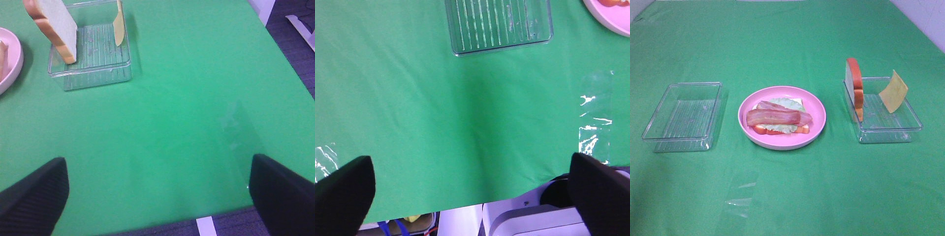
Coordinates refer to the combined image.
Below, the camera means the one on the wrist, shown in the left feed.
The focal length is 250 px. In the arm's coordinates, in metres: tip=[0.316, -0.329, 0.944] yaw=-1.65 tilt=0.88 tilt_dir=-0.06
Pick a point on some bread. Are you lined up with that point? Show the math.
Bread: pixel (54, 27)
Going straight down, the gripper lands at: (156, 218)
Error right in the picture: about -0.162 m
Error up in the picture: about 0.281 m
Picture right, in the arm's axes = (cos(yaw), sin(yaw)) = (cos(-1.65), sin(-1.65)) = (-0.079, -0.997)
Picture up, in the arm's axes = (-sin(yaw), cos(yaw)) = (0.997, -0.079)
Move = error right * picture right + error up * picture up = -0.162 * (-0.079, -0.997) + 0.281 * (0.997, -0.079) = (0.293, 0.139) m
New position = tip + move = (0.316, -0.329) + (0.293, 0.139) = (0.609, -0.190) m
Length of the move = sqrt(0.293^2 + 0.139^2) = 0.324 m
Lined up (within 0.02 m)? 0.324 >= 0.02, so no
